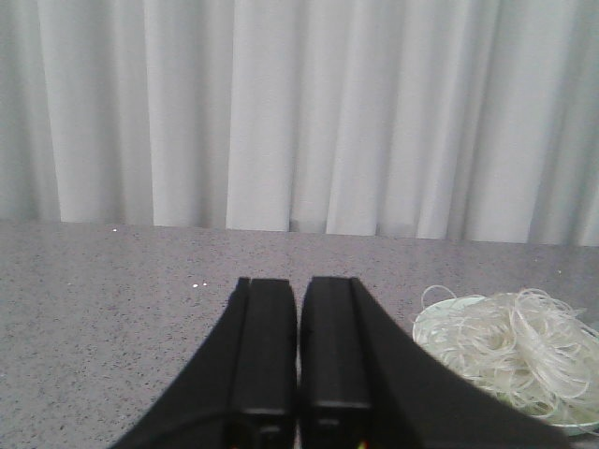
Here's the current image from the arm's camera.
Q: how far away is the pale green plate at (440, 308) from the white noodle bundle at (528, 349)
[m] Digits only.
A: 0.138
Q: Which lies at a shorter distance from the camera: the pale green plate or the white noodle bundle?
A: white noodle bundle
